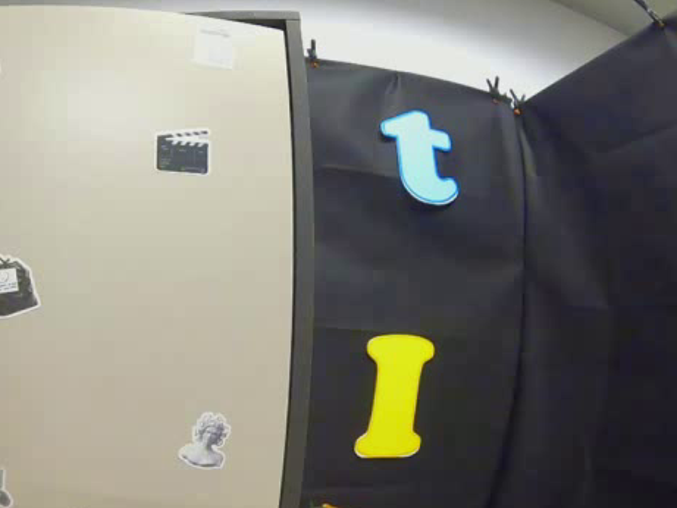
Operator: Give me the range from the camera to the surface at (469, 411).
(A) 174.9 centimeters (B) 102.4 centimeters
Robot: B
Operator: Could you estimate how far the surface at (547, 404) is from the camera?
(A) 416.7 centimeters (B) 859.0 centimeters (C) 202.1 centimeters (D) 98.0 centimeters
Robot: D
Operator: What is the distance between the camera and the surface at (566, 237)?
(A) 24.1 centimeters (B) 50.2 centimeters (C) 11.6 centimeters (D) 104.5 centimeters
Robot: D
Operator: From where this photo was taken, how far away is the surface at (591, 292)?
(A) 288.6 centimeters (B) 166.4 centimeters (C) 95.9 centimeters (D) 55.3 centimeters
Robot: C
